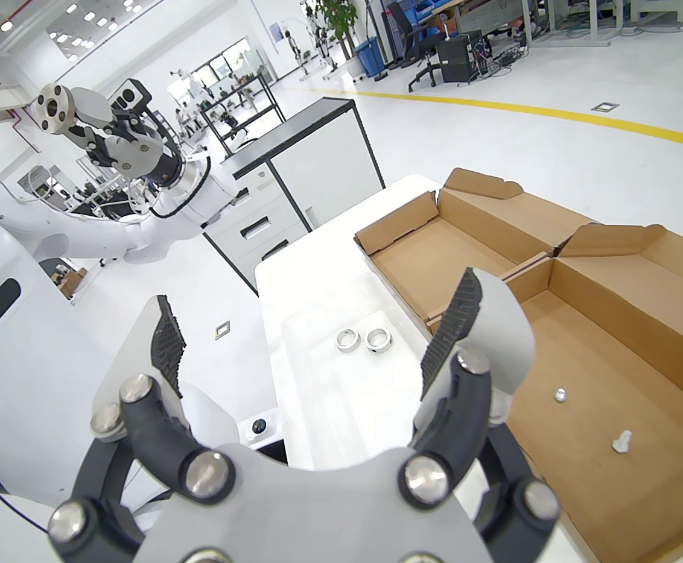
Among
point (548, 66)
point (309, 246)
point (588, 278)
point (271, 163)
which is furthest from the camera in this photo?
point (548, 66)

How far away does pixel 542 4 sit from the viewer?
3143 millimetres

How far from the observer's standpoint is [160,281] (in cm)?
275.8

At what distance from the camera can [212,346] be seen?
1.73 meters

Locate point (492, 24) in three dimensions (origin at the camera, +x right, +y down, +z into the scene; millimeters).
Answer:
(1677, -2854, 3124)

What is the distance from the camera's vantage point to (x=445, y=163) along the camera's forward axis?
2206 millimetres

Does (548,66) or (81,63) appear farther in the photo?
(81,63)

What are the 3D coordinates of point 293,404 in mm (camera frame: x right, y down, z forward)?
(-91, 221, 513)

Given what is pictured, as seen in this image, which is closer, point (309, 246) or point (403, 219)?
point (403, 219)

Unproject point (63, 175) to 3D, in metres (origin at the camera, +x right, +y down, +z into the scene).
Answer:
(-5.207, -1.983, 4.868)

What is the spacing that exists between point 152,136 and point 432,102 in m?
3.46

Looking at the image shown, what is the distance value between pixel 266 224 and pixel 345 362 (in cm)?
75.1

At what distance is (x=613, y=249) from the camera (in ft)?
1.54

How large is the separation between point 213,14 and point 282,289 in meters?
6.30

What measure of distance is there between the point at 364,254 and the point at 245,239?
627mm

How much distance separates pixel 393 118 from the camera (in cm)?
325.0

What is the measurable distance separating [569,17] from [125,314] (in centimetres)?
571.2

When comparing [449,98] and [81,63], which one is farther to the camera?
[81,63]

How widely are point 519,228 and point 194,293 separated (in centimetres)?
235.2

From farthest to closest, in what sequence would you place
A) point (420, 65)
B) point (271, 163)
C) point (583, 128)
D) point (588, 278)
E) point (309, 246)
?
point (420, 65) → point (583, 128) → point (271, 163) → point (309, 246) → point (588, 278)

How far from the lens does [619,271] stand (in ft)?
1.39

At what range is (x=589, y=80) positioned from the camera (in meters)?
2.17

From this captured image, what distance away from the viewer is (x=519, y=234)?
510 mm
